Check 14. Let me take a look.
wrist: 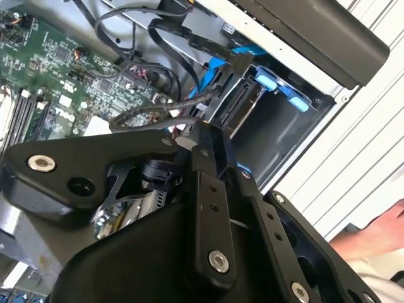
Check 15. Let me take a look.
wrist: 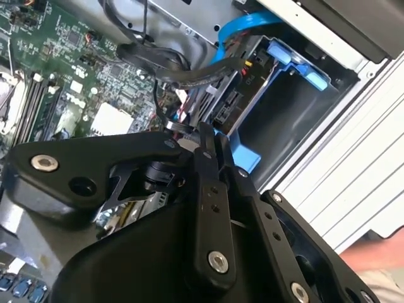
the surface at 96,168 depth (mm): 79
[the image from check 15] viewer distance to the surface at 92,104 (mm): 330
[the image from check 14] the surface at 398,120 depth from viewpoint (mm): 363
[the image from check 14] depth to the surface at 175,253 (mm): 71
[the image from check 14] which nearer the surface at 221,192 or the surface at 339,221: surface at 221,192
